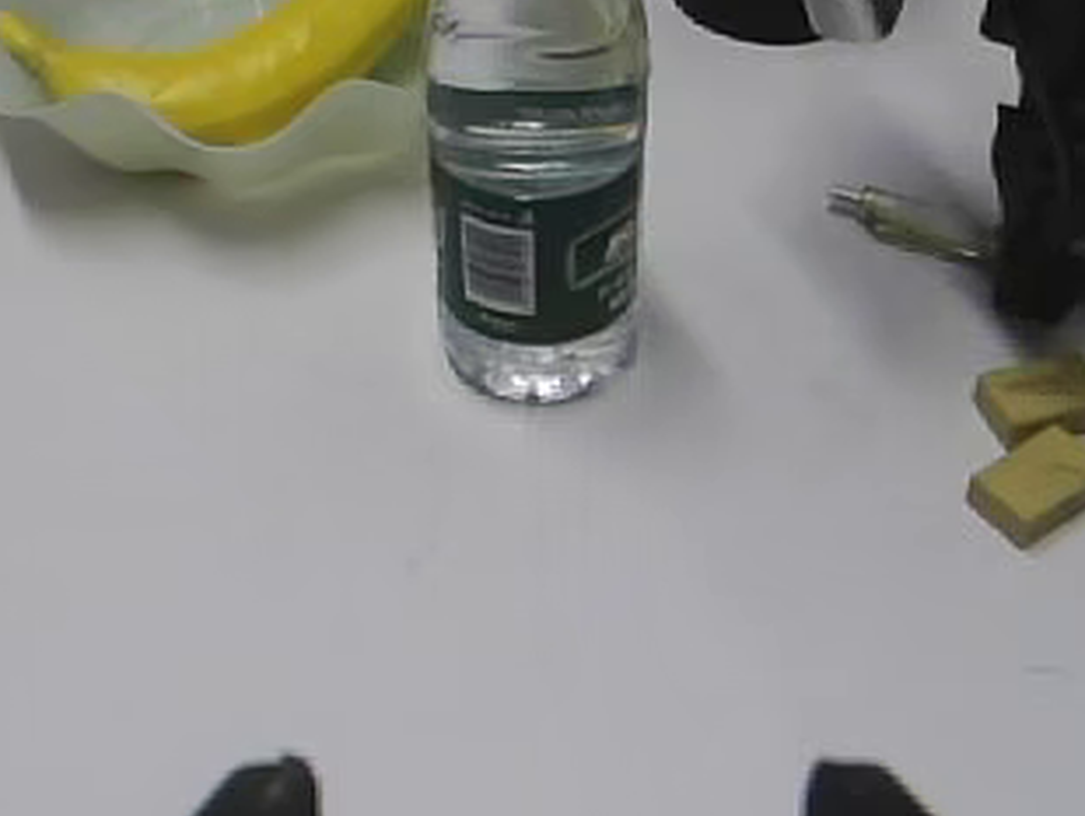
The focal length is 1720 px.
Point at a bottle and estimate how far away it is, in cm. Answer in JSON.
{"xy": [533, 22], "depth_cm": 41.0}
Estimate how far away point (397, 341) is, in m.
0.512
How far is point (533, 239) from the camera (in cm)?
44.5
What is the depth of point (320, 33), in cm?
55.8
